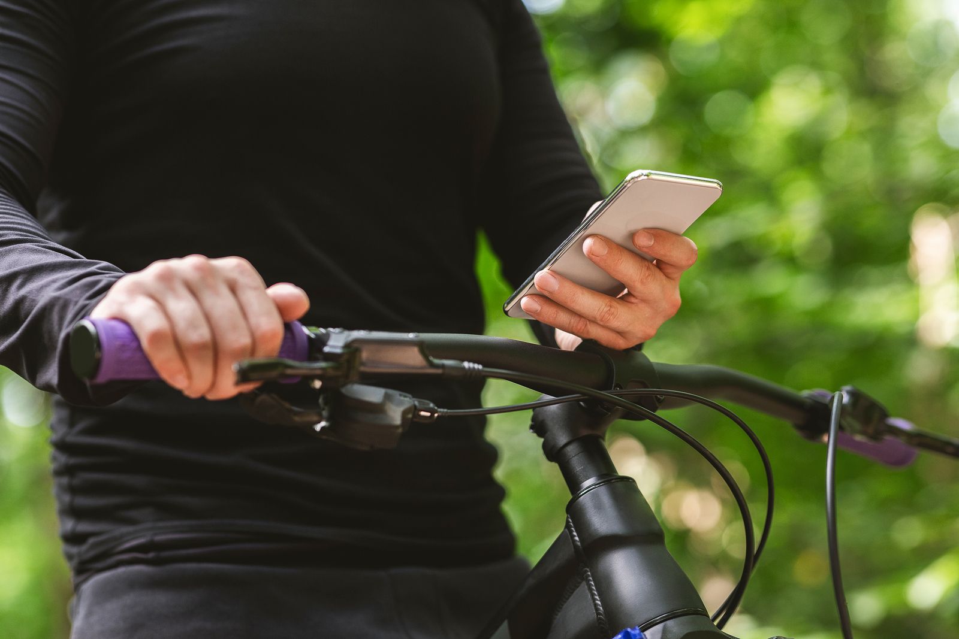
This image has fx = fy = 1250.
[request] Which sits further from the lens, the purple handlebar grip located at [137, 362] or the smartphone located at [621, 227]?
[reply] I think the smartphone.
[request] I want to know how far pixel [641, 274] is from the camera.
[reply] I'd say 83.9 centimetres.
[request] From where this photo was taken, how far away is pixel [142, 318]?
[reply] Maybe 61.7 centimetres.
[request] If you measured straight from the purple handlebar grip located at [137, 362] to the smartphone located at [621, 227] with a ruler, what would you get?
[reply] Close to 32.9 centimetres.
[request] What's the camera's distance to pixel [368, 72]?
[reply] It's 101.6 centimetres away.
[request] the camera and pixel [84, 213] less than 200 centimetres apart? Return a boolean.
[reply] True
